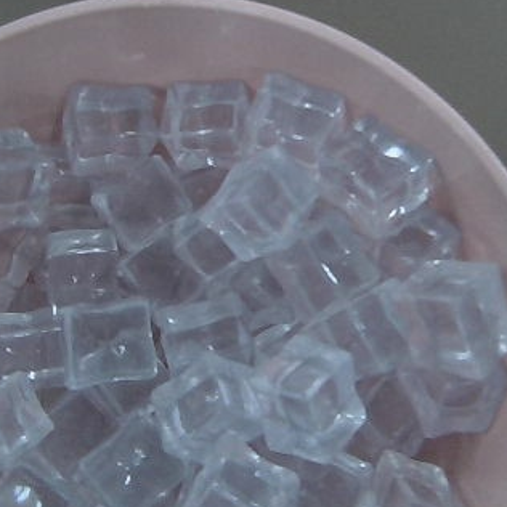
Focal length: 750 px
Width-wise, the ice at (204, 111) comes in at 2.4 centimetres.
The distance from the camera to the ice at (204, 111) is 21.1 centimetres.
